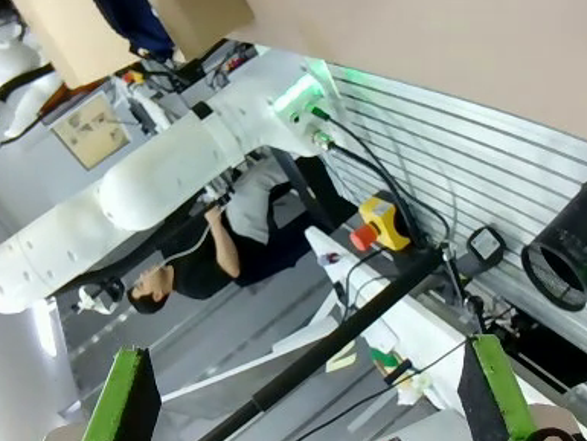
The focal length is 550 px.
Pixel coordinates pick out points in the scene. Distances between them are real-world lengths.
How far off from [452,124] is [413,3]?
35.2cm

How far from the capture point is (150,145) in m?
0.812

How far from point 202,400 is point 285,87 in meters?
0.676

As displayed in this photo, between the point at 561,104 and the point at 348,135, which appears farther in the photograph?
the point at 348,135

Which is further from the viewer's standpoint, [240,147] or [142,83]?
[142,83]

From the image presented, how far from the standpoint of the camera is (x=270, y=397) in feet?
1.921

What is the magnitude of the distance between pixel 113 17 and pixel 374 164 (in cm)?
49.0

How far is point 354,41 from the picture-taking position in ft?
1.351

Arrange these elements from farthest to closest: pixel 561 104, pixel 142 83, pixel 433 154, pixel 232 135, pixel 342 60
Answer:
pixel 142 83, pixel 232 135, pixel 433 154, pixel 342 60, pixel 561 104

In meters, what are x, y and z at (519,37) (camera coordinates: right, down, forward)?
(0.116, -0.093, 0.259)

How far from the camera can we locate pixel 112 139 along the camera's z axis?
310.6 centimetres

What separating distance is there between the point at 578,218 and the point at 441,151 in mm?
268

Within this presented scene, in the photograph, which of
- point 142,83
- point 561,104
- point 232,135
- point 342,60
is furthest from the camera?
point 142,83

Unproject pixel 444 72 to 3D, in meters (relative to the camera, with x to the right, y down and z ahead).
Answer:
(0.097, -0.094, 0.339)

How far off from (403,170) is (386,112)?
0.109 meters

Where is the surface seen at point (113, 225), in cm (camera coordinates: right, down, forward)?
(-27.3, 0.7, 81.6)

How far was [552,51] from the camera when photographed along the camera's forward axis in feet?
0.805

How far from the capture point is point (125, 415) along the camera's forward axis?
0.111 metres

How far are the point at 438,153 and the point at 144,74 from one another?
1885 millimetres

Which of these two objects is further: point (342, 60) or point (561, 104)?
point (342, 60)

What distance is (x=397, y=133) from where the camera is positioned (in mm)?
777

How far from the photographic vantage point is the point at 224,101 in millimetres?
845

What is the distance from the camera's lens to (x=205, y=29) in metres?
0.529
